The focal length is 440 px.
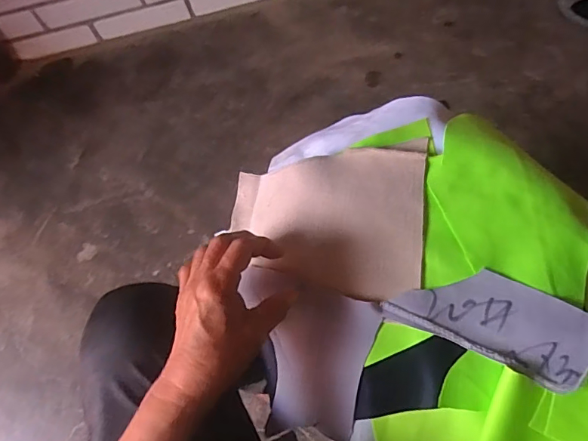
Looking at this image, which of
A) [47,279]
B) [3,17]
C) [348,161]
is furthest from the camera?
[3,17]

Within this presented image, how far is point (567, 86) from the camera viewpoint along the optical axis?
0.942 m

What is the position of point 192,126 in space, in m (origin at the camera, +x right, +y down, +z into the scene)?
(-0.228, -0.214, 1.032)

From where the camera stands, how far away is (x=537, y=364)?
340 mm

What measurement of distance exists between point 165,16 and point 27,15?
0.289 meters

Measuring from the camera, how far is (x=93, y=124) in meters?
1.053

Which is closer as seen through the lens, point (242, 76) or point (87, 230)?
point (87, 230)

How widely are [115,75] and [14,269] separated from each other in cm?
48.5

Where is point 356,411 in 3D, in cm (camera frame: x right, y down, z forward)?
(5.4, 16.1, 37.0)

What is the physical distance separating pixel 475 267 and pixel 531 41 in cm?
88.4

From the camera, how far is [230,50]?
110.7 centimetres

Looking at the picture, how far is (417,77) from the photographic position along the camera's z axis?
3.397 ft

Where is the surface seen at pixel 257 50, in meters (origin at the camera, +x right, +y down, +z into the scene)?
(-0.086, -0.418, 1.096)

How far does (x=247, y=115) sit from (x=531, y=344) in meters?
0.817

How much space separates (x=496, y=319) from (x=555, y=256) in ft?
0.260

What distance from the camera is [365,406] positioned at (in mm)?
367

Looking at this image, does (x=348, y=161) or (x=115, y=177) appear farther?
(x=115, y=177)

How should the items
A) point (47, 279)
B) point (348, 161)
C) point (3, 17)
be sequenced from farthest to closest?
point (3, 17), point (47, 279), point (348, 161)

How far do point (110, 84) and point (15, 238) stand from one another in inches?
15.80

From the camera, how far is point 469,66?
1036mm

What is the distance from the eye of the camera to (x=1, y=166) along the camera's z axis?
1032 millimetres

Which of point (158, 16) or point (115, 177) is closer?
point (115, 177)

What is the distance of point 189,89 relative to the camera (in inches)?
42.29
